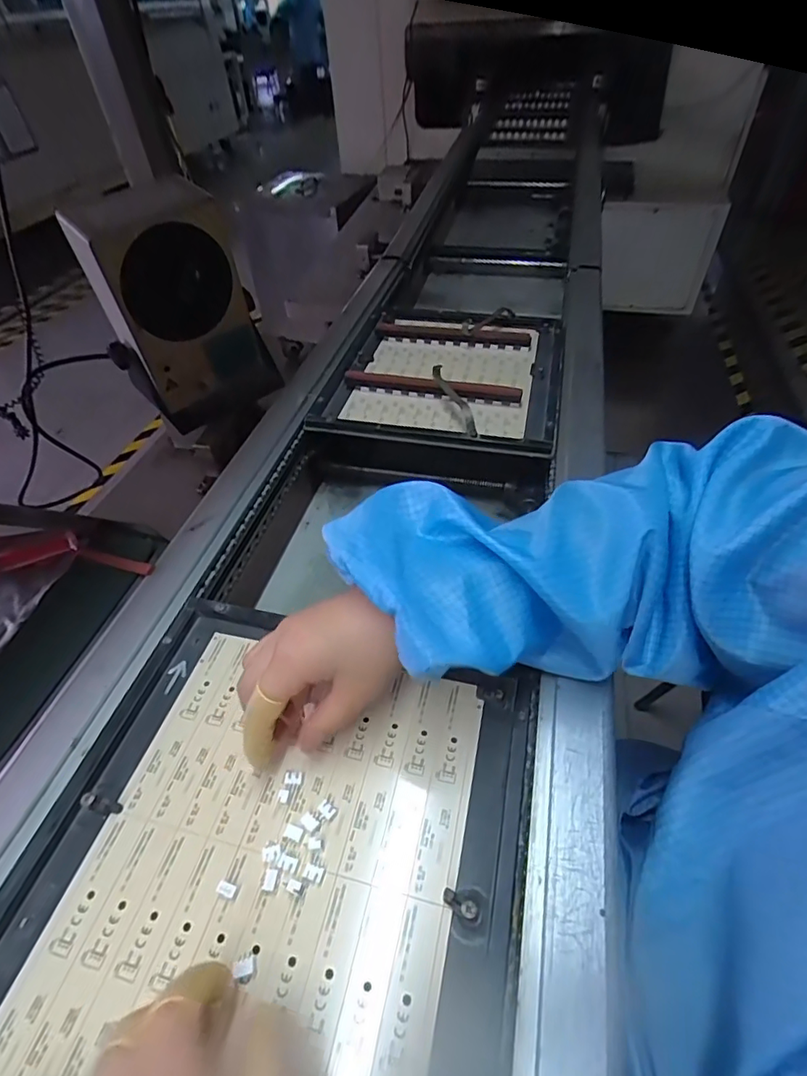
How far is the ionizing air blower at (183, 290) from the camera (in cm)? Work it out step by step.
Edges: (127, 188), (223, 417)
Physical size ≈ 30.0 cm
Apparent size = sqrt((223 - 127)^2 + (417 - 188)^2) = 248 px
Focal length ≈ 520 px
Distance from the camera = focal length * physical size / apparent size = 520 * 30.0 / 248 = 62.9 cm
